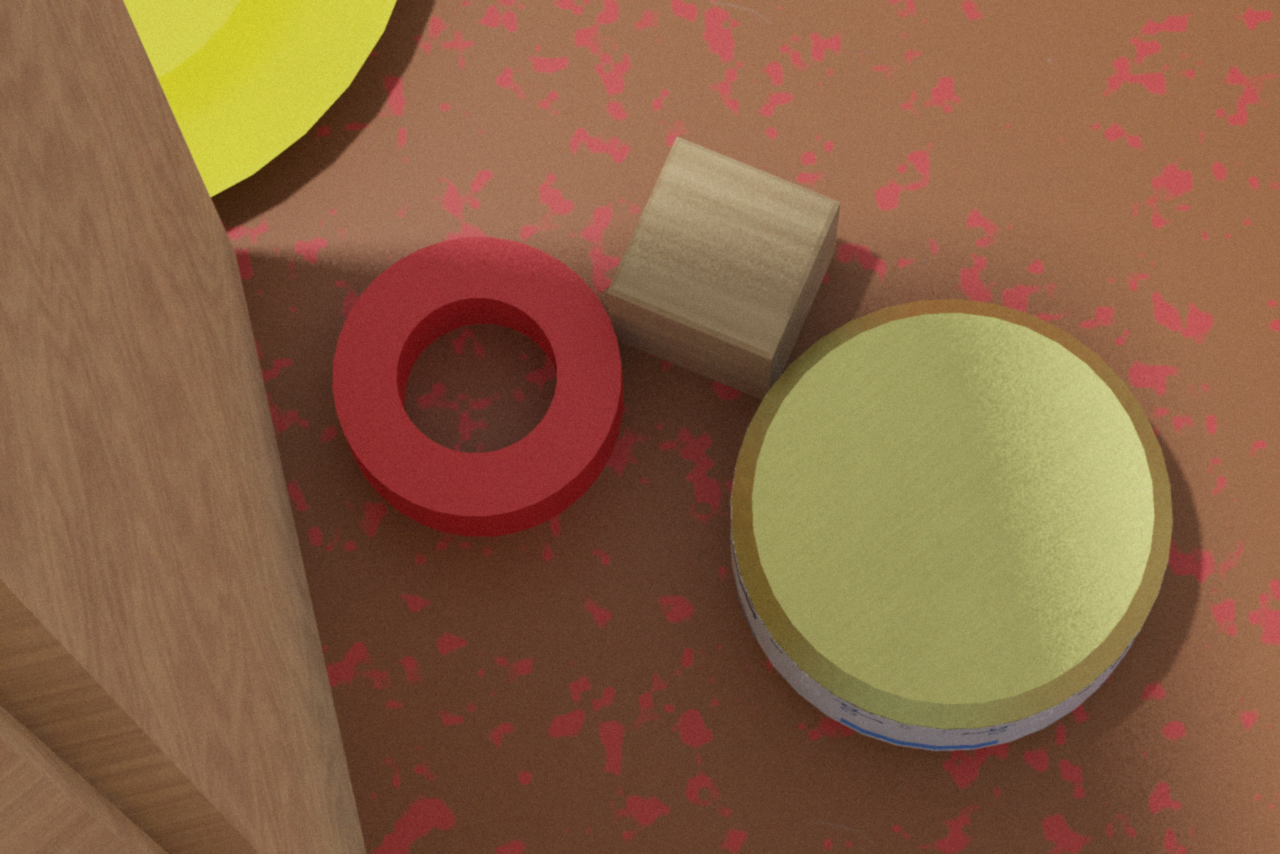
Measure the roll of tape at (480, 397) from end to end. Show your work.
Real size ~ 6.0 cm
Edge pixels: (454, 239), (503, 534)
Size in the image = sqrt((503 - 454)**2 + (534 - 239)**2) = 299 px
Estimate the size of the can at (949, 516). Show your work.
Real size ~ 8.7 cm
Edge pixels: (842, 723), (1050, 324)
Size in the image = sqrt((1050 - 842)**2 + (723 - 324)**2) = 450 px
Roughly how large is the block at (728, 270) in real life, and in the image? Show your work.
Real size ~ 3.9 cm
Edge pixels: (634, 232), (810, 304)
Size in the image = sqrt((810 - 634)**2 + (304 - 232)**2) = 190 px
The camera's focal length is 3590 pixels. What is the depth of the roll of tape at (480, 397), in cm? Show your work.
Distance = focal length * real size / size in the image = 3590 * 6.0 / 299 = 72.0 cm
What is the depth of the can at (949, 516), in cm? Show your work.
Distance = focal length * real size / size in the image = 3590 * 8.7 / 450 = 69.4 cm
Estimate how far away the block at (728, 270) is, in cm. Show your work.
Distance = focal length * real size / size in the image = 3590 * 3.9 / 190 = 73.7 cm
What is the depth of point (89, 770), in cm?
40.2
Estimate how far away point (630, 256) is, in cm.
70.2
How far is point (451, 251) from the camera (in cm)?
71.9
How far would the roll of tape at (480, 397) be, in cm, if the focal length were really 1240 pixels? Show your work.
Distance = focal length * real size / size in the image = 1240 * 6.0 / 299 = 24.9 cm
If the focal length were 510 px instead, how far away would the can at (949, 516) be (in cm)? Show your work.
Distance = focal length * real size / size in the image = 510 * 8.7 / 450 = 9.9 cm
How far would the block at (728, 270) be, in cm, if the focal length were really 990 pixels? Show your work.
Distance = focal length * real size / size in the image = 990 * 3.9 / 190 = 20.3 cm
